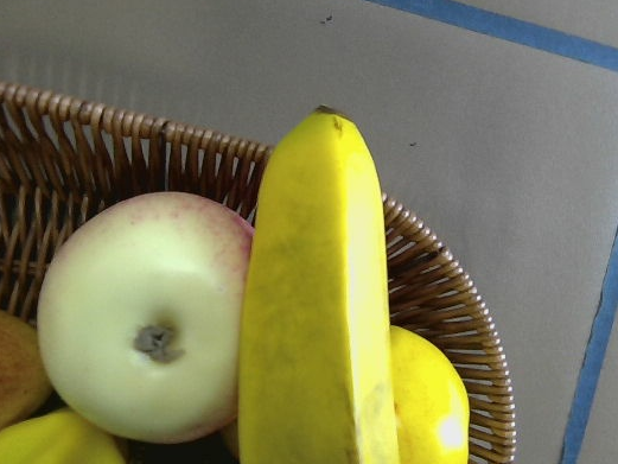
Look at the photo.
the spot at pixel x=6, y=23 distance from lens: 22.3 centimetres.
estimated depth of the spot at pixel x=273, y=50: 23.1 centimetres.
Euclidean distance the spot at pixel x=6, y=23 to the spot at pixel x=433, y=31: 17.6 centimetres.
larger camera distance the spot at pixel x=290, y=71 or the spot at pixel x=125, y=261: The spot at pixel x=290, y=71.
